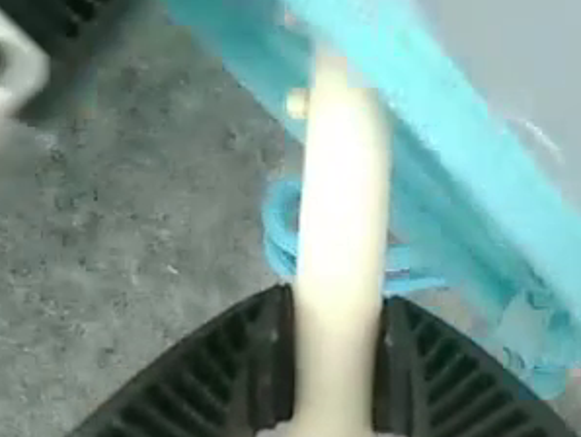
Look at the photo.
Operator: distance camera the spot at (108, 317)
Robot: 0.266 meters
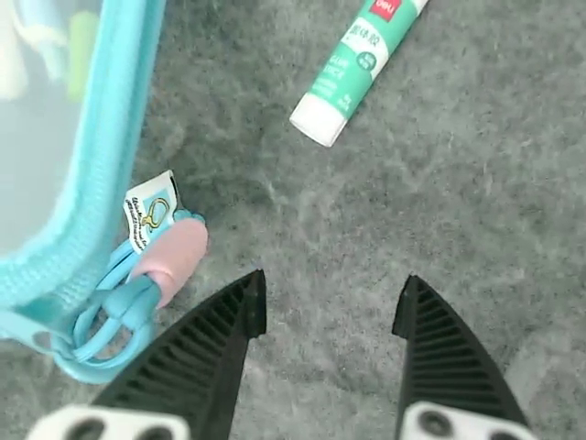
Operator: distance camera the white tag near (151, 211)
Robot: 0.177 meters
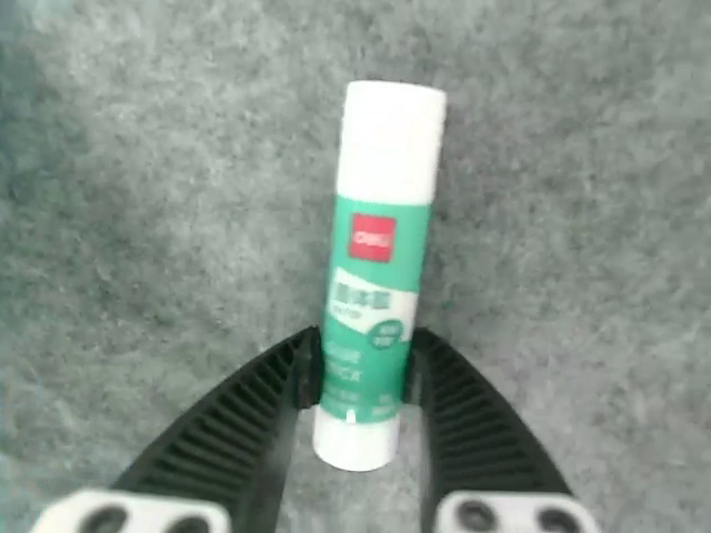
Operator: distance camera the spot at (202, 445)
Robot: 0.088 meters
